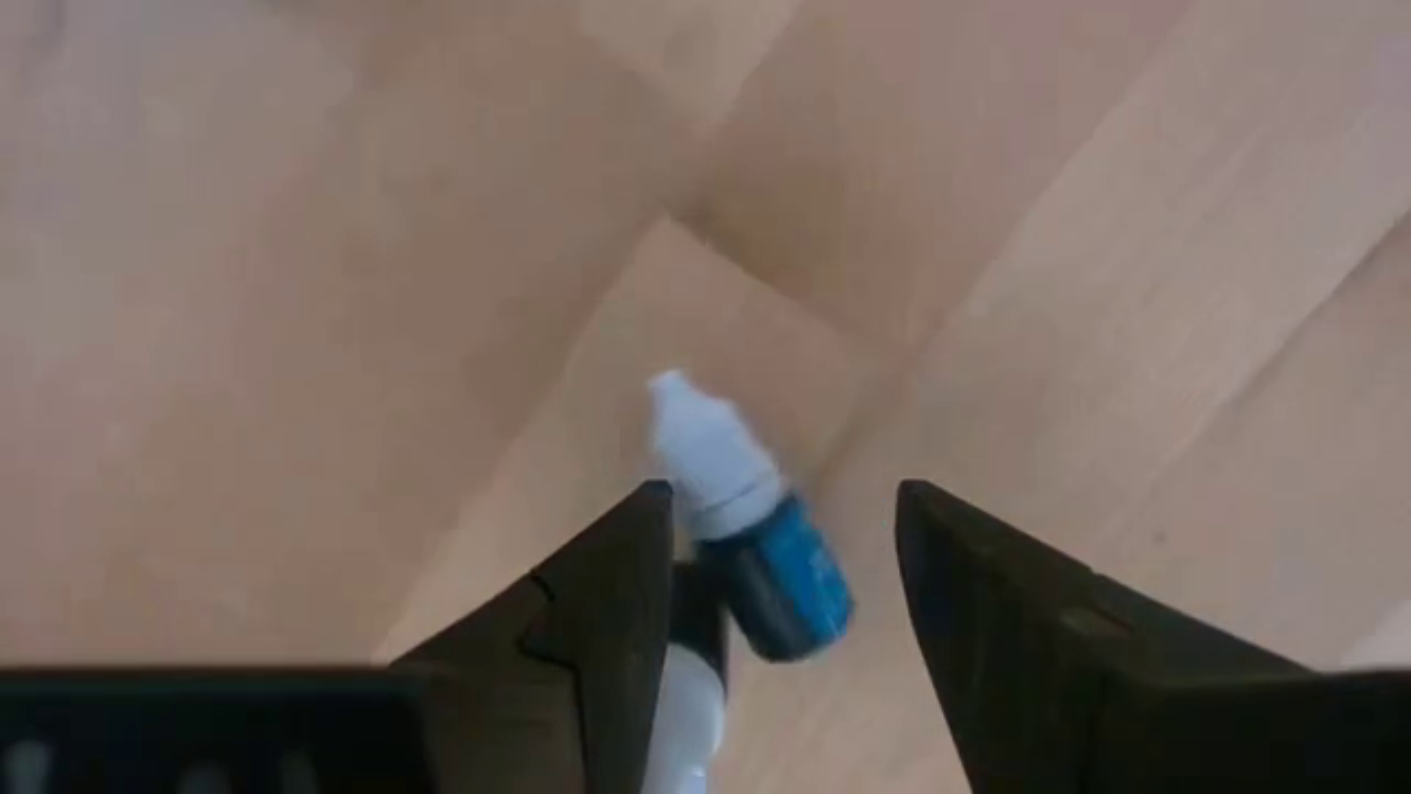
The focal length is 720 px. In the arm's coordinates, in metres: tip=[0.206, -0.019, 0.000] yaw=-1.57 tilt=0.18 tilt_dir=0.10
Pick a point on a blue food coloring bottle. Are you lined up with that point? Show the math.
Blue food coloring bottle: at (750, 530)
Spot straight below the gripper: (774, 511)
Error right in the image ≈ -0.004 m
Error up in the image ≈ 0.000 m
Image right, in the arm's axes = (cos(yaw), sin(yaw)) = (cos(-1.57), sin(-1.57)) = (0.001, -1.000)
Image up, in the arm's axes = (-sin(yaw), cos(yaw)) = (1.000, 0.001)
Move = error right × image right + error up × image up = -0.004 × (0.001, -1.000) + 0.000 × (1.000, 0.001) = (0.000, 0.004) m
Goal = tip + move = (0.206, -0.019) + (0.000, 0.004) = (0.206, -0.015) m
Length of the move = √(0.000² + 0.004²) = 0.004 m
Lined up (within 0.02 m)? 0.004 < 0.02, so yes
